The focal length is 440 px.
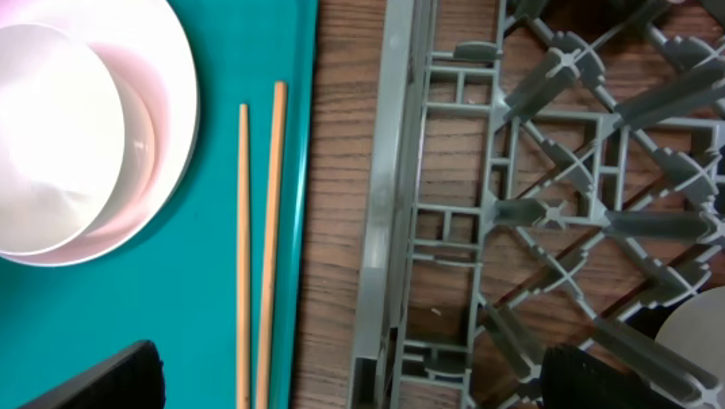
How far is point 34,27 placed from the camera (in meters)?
0.22

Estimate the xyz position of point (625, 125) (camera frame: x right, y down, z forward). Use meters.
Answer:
(0.126, -0.038, 0.213)

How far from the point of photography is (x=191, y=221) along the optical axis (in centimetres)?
25.7

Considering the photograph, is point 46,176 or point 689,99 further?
point 46,176

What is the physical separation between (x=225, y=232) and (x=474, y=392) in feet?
0.54

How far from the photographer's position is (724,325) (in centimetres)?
16.5

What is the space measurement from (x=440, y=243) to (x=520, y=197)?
48mm

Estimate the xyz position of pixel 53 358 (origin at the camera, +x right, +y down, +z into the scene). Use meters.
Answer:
(-0.193, 0.096, 0.268)

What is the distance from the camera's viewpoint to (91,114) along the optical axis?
0.26 meters

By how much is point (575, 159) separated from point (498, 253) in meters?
0.06

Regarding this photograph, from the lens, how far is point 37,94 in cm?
26.6

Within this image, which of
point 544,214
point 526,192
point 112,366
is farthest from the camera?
point 526,192

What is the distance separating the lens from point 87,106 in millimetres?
262

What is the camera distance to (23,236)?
24.4 cm

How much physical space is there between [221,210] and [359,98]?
0.10 meters

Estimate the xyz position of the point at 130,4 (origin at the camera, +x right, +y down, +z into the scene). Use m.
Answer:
(-0.136, -0.117, 0.253)

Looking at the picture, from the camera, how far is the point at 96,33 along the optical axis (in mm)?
261

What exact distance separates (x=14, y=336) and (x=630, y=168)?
0.37 metres

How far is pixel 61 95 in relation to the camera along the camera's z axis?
0.26m

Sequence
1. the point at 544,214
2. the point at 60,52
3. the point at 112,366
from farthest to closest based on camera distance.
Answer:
the point at 60,52 > the point at 544,214 > the point at 112,366

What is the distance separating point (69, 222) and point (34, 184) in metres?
0.04

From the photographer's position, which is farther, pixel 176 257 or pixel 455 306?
pixel 176 257
